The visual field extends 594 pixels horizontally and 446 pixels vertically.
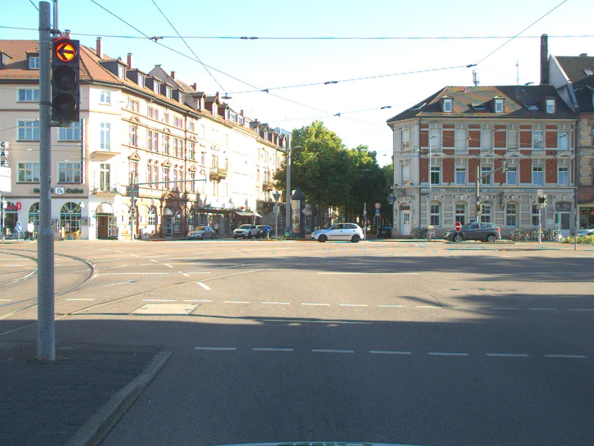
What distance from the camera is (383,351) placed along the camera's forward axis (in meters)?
7.07

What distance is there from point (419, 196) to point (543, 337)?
5060 centimetres

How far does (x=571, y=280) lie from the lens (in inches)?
613

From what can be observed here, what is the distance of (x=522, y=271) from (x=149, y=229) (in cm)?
5053

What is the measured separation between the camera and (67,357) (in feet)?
20.7

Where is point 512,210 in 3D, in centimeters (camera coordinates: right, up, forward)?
(2103, 116, 5864)

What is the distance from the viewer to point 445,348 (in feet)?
24.1

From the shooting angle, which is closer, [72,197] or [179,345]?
[179,345]

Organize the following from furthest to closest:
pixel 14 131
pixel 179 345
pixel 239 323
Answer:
1. pixel 14 131
2. pixel 239 323
3. pixel 179 345

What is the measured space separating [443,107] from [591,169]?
50.8ft

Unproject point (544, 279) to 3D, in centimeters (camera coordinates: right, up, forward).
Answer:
(648, -140, 1572)

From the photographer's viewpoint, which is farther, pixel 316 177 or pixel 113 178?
pixel 316 177

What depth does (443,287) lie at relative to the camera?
533 inches

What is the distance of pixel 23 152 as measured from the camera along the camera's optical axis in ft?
187

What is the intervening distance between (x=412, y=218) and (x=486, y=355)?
52.2 m

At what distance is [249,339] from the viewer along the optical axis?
7.52m

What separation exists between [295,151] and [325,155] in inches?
136

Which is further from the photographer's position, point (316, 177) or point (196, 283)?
point (316, 177)

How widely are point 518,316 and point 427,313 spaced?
4.77ft

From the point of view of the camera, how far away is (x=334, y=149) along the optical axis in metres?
70.0

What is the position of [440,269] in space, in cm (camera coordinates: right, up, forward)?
(438, -135, 1830)

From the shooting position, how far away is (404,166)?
5939 centimetres

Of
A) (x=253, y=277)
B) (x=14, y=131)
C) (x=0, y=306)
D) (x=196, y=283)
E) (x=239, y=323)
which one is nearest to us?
(x=239, y=323)
